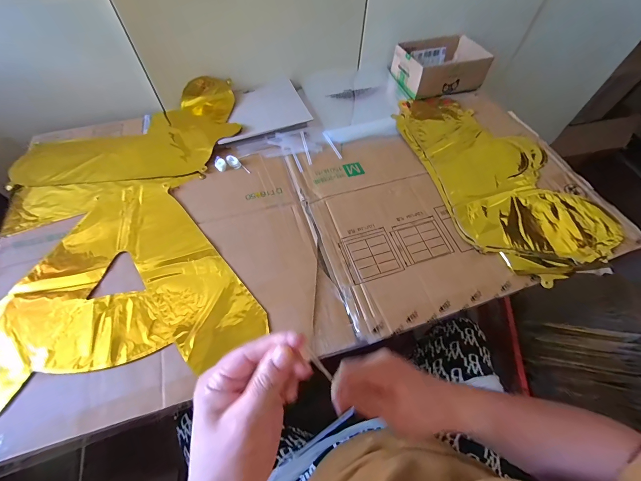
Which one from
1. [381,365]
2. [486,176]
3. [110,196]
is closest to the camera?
[381,365]

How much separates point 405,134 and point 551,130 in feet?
2.850

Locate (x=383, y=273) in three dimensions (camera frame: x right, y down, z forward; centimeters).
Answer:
(9.5, 4.9, 43.7)

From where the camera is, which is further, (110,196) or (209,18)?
(209,18)

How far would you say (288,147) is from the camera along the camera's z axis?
57.0 cm

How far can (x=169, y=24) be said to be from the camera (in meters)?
0.609

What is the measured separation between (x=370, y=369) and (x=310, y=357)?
12.1cm

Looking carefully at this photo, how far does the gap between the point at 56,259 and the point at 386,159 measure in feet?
1.856

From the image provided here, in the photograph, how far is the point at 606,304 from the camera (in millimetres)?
681

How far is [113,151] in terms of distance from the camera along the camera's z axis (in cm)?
56.1

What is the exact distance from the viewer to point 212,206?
1.609 ft

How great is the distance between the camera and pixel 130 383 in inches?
13.76

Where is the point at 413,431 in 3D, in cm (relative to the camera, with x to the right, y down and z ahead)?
(8.2, 16.9, 25.6)

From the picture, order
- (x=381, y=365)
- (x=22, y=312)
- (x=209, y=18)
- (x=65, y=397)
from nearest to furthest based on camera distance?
(x=381, y=365) → (x=65, y=397) → (x=22, y=312) → (x=209, y=18)

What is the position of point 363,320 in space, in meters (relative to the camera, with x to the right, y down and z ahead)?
(0.060, 0.110, 0.401)

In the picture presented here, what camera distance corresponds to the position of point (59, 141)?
58.7 cm

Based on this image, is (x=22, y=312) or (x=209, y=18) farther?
(x=209, y=18)

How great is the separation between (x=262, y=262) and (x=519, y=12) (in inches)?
42.95

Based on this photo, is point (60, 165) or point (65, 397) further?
point (60, 165)

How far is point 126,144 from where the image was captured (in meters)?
0.575

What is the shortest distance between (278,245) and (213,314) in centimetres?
13.6

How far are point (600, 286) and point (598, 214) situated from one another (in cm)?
30.7

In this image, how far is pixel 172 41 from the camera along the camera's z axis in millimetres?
625
